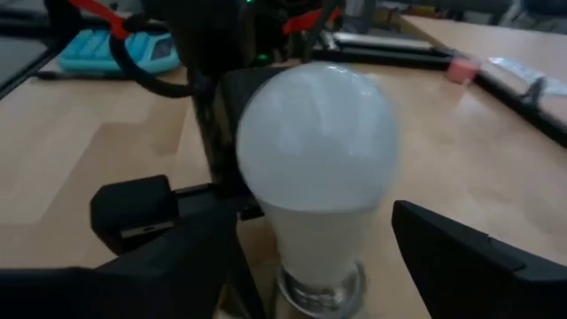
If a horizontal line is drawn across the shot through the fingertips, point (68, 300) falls below it.
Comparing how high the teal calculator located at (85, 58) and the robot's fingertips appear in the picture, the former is higher.
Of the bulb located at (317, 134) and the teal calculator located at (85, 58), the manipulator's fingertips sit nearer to the bulb.
